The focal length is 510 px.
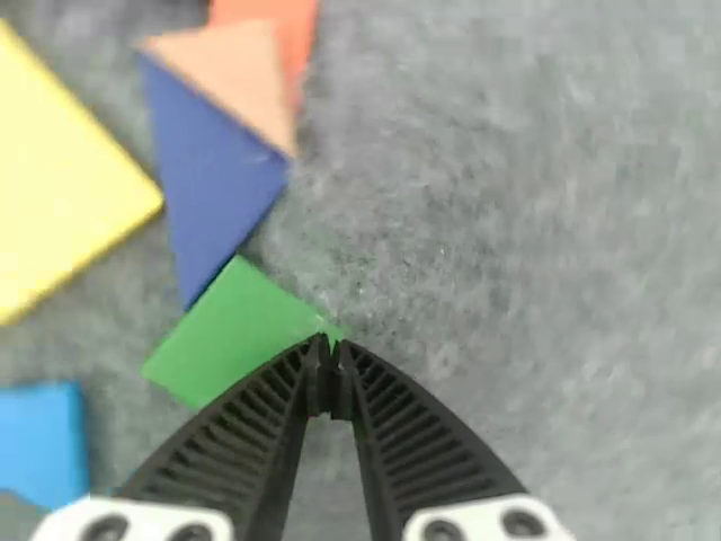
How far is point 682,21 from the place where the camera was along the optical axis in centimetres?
17.9

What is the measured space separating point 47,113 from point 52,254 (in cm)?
3.4

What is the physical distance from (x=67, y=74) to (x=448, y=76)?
105mm

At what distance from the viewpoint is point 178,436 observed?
0.299 ft

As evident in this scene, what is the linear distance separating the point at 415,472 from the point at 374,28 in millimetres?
123

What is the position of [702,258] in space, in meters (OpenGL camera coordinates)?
(0.119, 0.002, -0.175)

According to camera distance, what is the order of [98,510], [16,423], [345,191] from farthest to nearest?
1. [345,191]
2. [16,423]
3. [98,510]

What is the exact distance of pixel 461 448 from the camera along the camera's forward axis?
8.9 centimetres

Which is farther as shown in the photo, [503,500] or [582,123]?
[582,123]

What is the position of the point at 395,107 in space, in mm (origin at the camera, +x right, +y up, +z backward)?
(12, 46, -151)

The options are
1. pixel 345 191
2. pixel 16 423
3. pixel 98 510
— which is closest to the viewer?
pixel 98 510

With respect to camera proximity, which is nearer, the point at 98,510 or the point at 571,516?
the point at 98,510

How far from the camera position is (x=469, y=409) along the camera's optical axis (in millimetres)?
154

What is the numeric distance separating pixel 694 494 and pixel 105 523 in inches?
7.26

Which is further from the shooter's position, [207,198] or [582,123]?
[582,123]

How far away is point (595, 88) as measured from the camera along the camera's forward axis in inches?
6.63

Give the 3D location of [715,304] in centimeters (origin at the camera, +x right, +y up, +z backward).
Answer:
(12.4, -1.4, -17.5)

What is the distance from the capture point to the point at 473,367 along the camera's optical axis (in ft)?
0.507

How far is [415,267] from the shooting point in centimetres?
15.1

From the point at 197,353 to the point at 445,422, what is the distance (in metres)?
0.064

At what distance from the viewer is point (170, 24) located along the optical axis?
5.36 inches

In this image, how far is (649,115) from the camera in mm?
173
